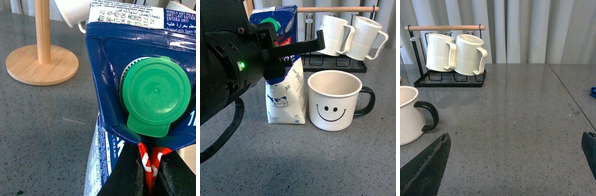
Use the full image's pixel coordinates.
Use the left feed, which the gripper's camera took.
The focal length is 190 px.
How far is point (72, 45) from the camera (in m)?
0.455
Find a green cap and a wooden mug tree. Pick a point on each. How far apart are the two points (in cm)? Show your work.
Green cap: at (156, 93), depth ≈ 7.8 cm
Wooden mug tree: at (43, 59), depth ≈ 34.5 cm
Difference across the image ≈ 16.8 cm
Depth difference = 34.5 - 7.8 = 26.7 cm
Distance = sqrt(difference across the image^2 + depth difference^2) = sqrt(16.8^2 + 26.7^2) = 31.5 cm
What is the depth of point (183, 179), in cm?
6.2
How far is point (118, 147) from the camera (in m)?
0.103
